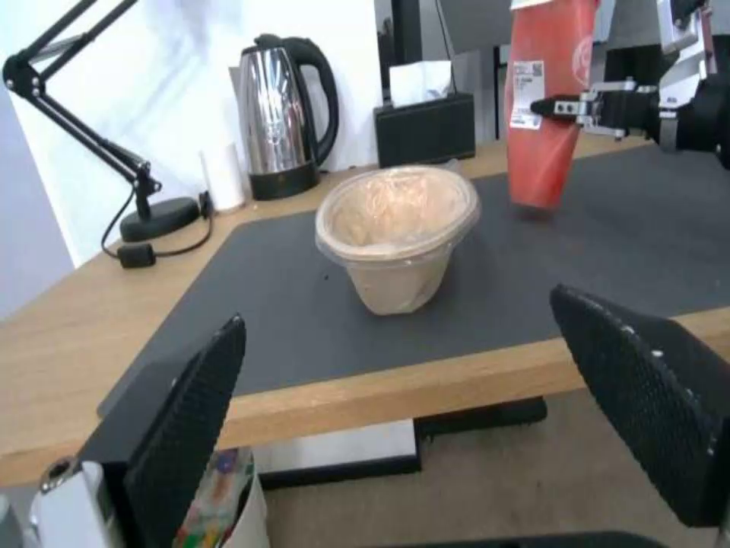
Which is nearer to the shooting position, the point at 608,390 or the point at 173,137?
the point at 608,390

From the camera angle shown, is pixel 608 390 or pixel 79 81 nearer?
pixel 608 390

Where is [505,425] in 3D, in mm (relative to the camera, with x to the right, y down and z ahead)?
(509, 384, 1319)

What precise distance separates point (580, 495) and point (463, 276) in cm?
101.1

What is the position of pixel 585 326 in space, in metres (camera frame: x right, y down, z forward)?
(0.062, 0.009, 0.102)

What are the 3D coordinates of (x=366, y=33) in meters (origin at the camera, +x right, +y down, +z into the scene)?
(0.006, -0.407, 0.799)

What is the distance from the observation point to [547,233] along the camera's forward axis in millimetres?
414

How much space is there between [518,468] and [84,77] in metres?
1.442

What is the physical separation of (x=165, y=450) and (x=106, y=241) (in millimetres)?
1082

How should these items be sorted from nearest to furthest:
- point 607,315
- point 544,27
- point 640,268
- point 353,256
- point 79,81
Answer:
point 607,315
point 353,256
point 640,268
point 544,27
point 79,81

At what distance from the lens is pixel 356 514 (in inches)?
45.00

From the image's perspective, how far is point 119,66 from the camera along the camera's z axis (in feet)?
2.756

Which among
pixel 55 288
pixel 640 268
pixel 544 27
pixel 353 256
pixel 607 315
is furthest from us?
pixel 55 288

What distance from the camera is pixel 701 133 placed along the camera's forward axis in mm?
325

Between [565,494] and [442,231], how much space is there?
3.626 feet

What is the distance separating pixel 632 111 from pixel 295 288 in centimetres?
36.7

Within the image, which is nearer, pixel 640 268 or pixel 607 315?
pixel 607 315

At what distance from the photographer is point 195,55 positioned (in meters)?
0.827

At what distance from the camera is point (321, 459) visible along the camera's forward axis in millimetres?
1273

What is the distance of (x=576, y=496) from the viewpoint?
1082 millimetres

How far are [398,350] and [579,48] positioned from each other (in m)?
0.303

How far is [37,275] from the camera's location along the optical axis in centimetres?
90.5

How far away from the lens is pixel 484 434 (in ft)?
4.292
